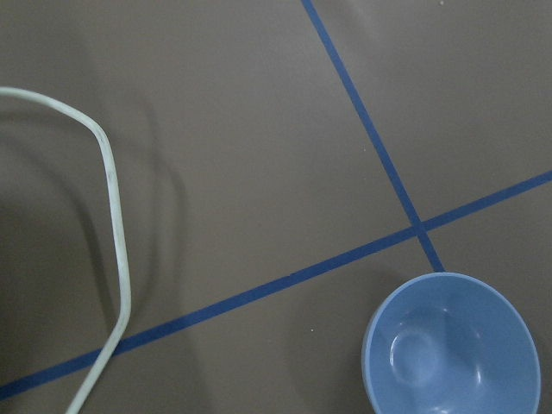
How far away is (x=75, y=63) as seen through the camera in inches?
11.13

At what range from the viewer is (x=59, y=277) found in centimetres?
25.4

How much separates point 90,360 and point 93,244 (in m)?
0.07

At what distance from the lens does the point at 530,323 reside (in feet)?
0.96

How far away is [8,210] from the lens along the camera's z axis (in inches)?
10.19

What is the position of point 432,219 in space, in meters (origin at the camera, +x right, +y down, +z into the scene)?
(0.117, 0.008, 0.299)

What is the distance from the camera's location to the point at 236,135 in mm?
288

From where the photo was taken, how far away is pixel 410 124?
12.44 inches

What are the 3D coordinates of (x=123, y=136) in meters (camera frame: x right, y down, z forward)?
(-0.104, -0.049, 0.274)

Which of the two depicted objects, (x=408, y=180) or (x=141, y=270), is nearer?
(x=141, y=270)

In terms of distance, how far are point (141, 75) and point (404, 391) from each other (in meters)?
0.28

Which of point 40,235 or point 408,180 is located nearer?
point 40,235

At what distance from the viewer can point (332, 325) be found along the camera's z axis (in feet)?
0.86

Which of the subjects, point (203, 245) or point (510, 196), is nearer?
point (203, 245)

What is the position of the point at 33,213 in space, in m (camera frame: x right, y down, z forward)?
(-0.158, 0.003, 0.260)

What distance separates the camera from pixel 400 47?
33.0cm

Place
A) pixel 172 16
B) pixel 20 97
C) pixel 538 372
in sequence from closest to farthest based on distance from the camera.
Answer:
pixel 538 372
pixel 20 97
pixel 172 16

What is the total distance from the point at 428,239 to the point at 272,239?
0.374ft

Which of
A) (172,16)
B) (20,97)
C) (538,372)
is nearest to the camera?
(538,372)

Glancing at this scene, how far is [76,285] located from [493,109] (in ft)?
1.11

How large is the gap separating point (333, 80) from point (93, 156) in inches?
7.28

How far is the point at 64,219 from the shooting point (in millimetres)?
261

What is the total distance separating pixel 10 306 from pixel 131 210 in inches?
3.72
